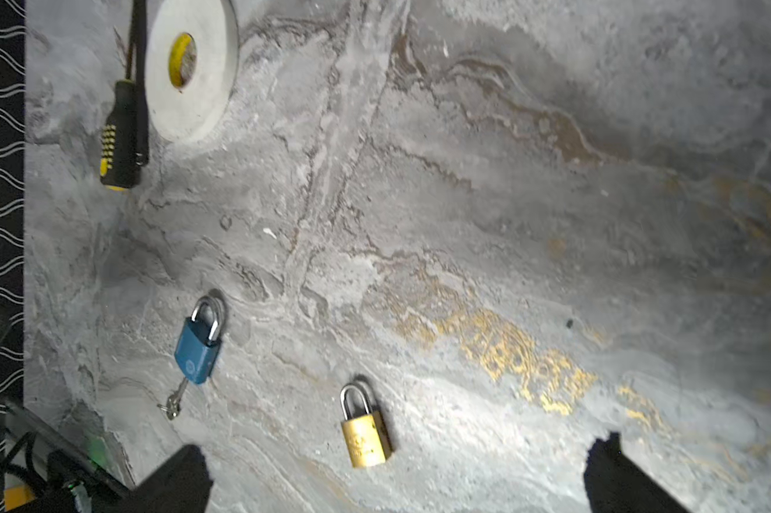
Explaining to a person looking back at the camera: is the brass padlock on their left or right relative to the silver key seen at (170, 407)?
left

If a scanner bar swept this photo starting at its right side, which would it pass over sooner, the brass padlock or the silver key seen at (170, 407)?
the brass padlock

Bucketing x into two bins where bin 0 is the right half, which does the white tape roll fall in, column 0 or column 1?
column 1

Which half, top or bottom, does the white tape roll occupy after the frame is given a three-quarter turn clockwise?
bottom

